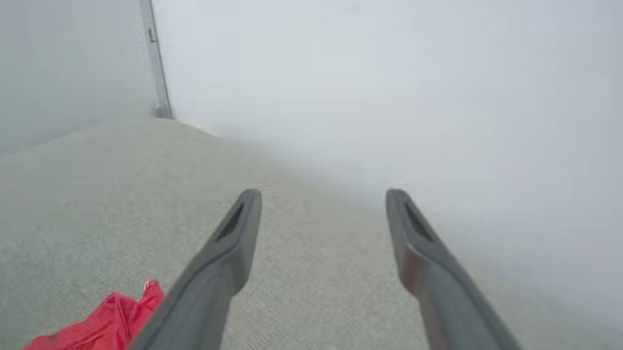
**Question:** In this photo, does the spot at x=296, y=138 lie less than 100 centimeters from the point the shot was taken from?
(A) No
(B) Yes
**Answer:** B

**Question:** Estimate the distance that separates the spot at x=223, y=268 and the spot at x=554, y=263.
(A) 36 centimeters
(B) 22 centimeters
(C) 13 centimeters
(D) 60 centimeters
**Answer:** D

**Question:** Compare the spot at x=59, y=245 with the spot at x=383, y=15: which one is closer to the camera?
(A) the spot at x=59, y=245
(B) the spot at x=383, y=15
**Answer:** A

